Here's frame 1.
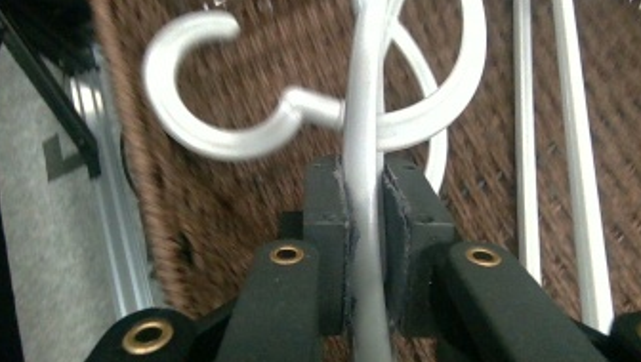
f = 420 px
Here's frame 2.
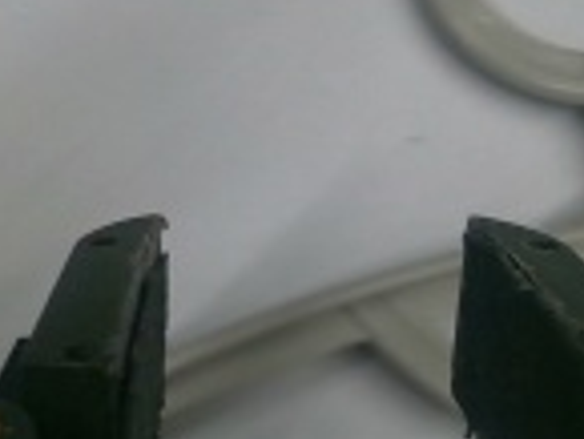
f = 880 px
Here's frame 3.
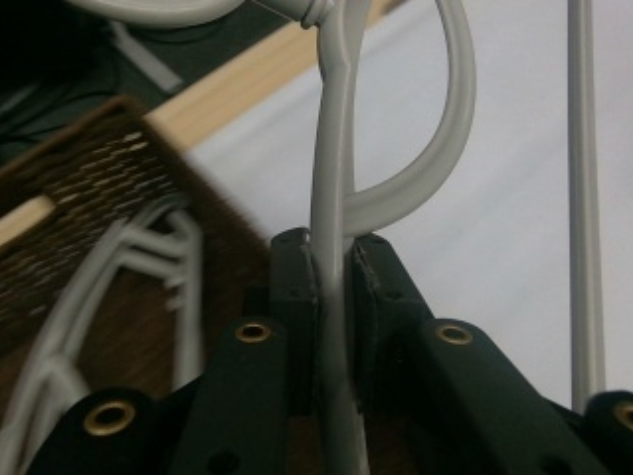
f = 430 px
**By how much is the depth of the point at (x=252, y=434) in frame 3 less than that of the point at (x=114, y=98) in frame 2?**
12.0cm

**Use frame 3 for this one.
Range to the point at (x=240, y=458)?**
4.8cm

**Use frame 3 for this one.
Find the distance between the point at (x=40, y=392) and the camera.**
28.8cm

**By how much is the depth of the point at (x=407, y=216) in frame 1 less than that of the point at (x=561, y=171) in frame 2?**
9.6cm

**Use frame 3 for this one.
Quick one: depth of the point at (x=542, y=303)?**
32.2cm

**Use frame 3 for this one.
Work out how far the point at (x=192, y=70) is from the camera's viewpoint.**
149.8cm

